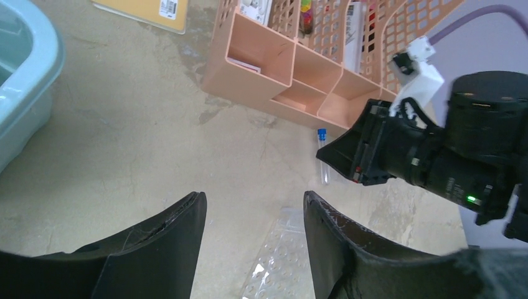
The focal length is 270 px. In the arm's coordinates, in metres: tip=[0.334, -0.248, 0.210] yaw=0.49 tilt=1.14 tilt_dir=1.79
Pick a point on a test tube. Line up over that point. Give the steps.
Test tube: pixel (321, 132)
Where the gripper would land: (177, 207)
Gap right in the image ≈ 0.209 m
Gap up in the image ≈ 0.120 m
Image right, in the arm's axes = (cos(yaw), sin(yaw)) = (cos(0.49), sin(0.49)) = (0.882, 0.471)
Image up, in the arm's axes = (-sin(yaw), cos(yaw)) = (-0.471, 0.882)
Move = gap right · image right + gap up · image up = 0.209 · (0.882, 0.471) + 0.120 · (-0.471, 0.882) = (0.128, 0.204) m
Goal = tip + move = (0.334, -0.248) + (0.128, 0.204) = (0.462, -0.044) m
Distance to move = √(0.128² + 0.204²) = 0.241 m
Lined up already (within 0.02 m)? 0.241 ≥ 0.02, so no
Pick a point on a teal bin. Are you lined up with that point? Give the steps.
Teal bin: pixel (32, 47)
Where the gripper would land: (177, 207)
Gap right in the image ≈ -0.118 m
Gap up in the image ≈ 0.082 m
Image right, in the arm's axes = (cos(yaw), sin(yaw)) = (cos(0.49), sin(0.49)) = (0.882, 0.471)
Image up, in the arm's axes = (-sin(yaw), cos(yaw)) = (-0.471, 0.882)
Move = gap right · image right + gap up · image up = -0.118 · (0.882, 0.471) + 0.082 · (-0.471, 0.882) = (-0.143, 0.017) m
Goal = tip + move = (0.334, -0.248) + (-0.143, 0.017) = (0.191, -0.231) m
Distance to move = √((-0.143)² + 0.017²) = 0.144 m
Lined up (within 0.02 m)? 0.144 ≥ 0.02, so no
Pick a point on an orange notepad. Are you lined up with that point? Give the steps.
Orange notepad: pixel (162, 12)
Where the gripper would land: (177, 207)
Gap right in the image ≈ -0.043 m
Gap up in the image ≈ 0.236 m
Image right, in the arm's axes = (cos(yaw), sin(yaw)) = (cos(0.49), sin(0.49)) = (0.882, 0.471)
Image up, in the arm's axes = (-sin(yaw), cos(yaw)) = (-0.471, 0.882)
Move = gap right · image right + gap up · image up = -0.043 · (0.882, 0.471) + 0.236 · (-0.471, 0.882) = (-0.149, 0.188) m
Goal = tip + move = (0.334, -0.248) + (-0.149, 0.188) = (0.185, -0.060) m
Distance to move = √((-0.149)² + 0.188²) = 0.240 m
Lined up (within 0.02 m)? 0.240 ≥ 0.02, so no
